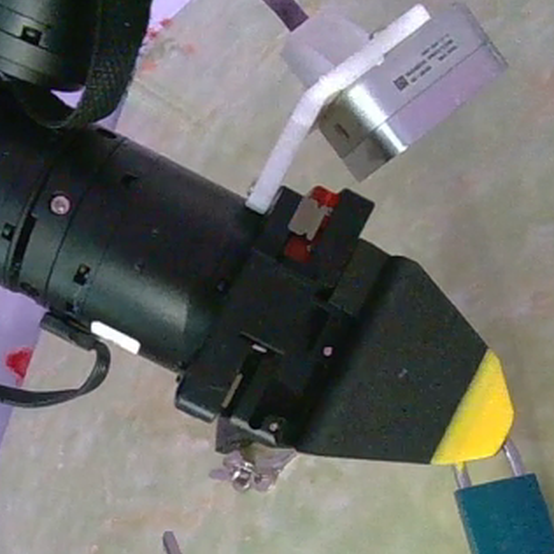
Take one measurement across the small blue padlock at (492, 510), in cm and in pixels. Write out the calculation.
Actual span: about 2.4 cm
Endpoints: (464, 520), (540, 494)
Span in pixels = sqrt((540 - 464)^2 + (520 - 494)^2) = 80 px
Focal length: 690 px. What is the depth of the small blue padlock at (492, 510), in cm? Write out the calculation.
Depth = focal length * actual span / span in pixels = 690 * 2.4 / 80 = 20.7 cm
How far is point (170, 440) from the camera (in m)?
0.425
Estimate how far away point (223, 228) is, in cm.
18.0
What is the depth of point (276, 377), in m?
0.180
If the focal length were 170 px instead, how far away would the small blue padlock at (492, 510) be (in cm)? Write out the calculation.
Depth = focal length * actual span / span in pixels = 170 * 2.4 / 80 = 5.1 cm
